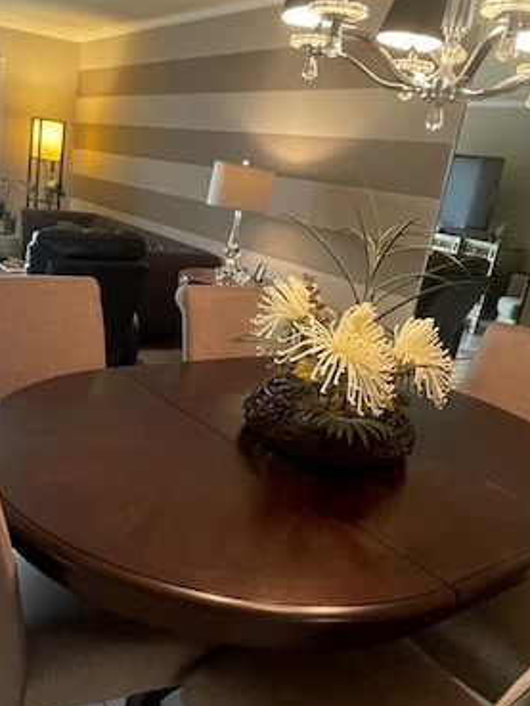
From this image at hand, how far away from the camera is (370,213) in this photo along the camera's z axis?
11.4 ft

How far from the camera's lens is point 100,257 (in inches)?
132

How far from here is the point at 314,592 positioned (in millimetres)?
930

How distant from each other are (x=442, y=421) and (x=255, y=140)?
10.0 ft

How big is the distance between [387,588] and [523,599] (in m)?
0.67

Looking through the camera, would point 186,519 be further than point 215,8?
No

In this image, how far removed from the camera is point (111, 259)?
3.39m

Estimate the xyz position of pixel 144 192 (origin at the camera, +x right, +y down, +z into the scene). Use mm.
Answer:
(-1135, -1435, 5562)

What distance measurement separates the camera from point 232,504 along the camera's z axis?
1.14 metres

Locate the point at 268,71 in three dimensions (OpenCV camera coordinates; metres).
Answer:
(-0.02, -1.83, 4.20)

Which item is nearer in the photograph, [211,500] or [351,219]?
[211,500]

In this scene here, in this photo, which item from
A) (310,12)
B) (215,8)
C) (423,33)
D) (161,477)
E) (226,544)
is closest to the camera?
(226,544)

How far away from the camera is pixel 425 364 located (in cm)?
138

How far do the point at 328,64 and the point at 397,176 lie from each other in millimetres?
900

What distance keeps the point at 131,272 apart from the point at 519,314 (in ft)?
6.50

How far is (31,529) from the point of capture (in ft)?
3.14

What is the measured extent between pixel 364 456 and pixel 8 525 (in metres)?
0.73

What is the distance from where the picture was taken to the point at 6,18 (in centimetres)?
586

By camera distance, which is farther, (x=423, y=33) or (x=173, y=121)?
(x=173, y=121)

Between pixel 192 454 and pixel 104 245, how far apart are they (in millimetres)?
2310

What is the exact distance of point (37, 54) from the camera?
6.39 meters

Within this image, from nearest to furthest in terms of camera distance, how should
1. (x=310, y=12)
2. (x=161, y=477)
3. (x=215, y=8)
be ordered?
(x=161, y=477)
(x=310, y=12)
(x=215, y=8)

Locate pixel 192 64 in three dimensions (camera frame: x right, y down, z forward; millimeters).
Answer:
(-618, -2244, 4929)
